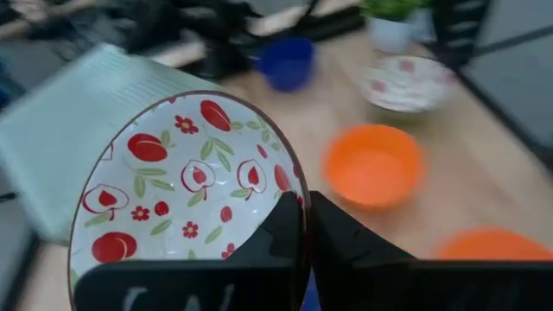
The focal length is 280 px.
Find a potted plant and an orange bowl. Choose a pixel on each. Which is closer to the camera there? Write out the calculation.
Potted plant: at (383, 21), depth ≈ 47.1 cm
Orange bowl: at (373, 160), depth ≈ 38.9 cm
Depths: 38.9 < 47.1
Closer to the camera: orange bowl
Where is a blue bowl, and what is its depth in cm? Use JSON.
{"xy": [285, 63], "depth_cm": 55.9}
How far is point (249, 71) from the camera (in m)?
0.59
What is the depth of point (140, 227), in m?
0.14
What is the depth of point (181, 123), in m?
0.14
